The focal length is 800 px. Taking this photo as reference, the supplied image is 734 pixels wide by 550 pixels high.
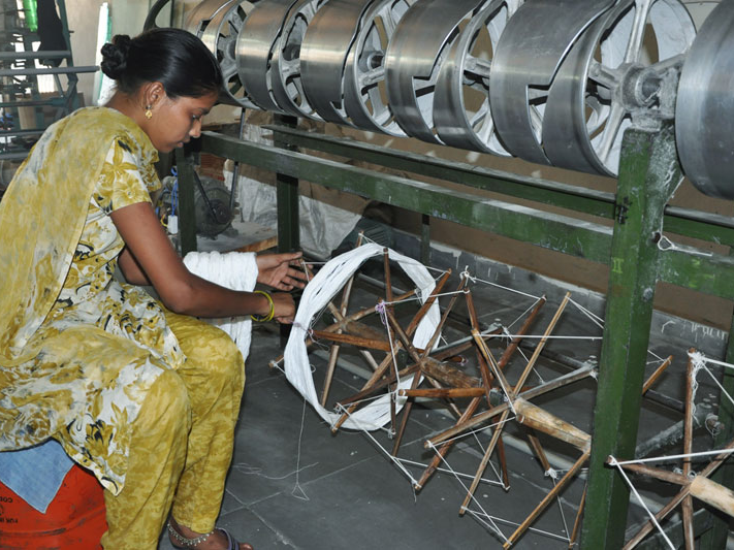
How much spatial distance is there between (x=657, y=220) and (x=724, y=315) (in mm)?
2425

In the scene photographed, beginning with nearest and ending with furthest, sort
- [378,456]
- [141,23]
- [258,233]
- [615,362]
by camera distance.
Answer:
[615,362]
[378,456]
[258,233]
[141,23]

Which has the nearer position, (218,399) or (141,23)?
(218,399)

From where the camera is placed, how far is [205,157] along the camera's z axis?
544 cm

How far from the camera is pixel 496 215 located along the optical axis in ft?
5.55

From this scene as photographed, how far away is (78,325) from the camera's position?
5.55 feet

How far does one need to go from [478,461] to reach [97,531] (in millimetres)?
1230

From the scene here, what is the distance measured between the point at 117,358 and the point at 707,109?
1167 millimetres

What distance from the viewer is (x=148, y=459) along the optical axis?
5.26ft

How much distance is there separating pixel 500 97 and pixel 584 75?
21cm

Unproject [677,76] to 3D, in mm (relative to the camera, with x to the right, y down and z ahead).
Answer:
(511, -326, 1315)

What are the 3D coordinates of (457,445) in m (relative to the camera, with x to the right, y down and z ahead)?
(0.30, 0.56, 2.65)

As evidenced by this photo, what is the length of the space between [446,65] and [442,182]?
9.35 ft

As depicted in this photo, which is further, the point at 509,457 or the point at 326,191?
the point at 326,191

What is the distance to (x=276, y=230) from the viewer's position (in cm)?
465

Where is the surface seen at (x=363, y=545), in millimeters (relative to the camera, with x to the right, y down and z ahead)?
(-8, 717, 2127)

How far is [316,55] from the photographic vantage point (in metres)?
2.17

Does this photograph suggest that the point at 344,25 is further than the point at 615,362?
Yes

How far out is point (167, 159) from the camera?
16.9ft

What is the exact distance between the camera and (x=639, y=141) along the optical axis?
1328mm

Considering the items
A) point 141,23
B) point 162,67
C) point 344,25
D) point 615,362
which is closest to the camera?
point 615,362

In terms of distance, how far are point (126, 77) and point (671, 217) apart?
1.22 meters

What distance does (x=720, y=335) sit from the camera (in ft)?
11.6
